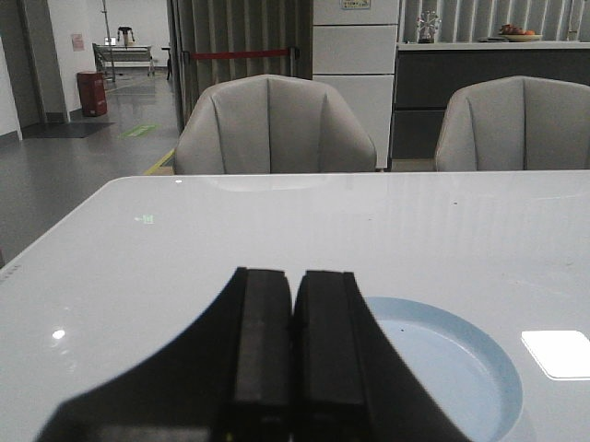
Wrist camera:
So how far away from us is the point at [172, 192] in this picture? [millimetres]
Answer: 814 mm
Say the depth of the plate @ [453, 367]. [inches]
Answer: 15.1 in
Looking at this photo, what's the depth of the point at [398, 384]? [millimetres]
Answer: 76 mm
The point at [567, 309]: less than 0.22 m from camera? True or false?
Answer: false
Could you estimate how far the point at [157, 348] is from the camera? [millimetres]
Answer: 408 mm
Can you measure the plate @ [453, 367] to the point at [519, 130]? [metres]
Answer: 0.891 m
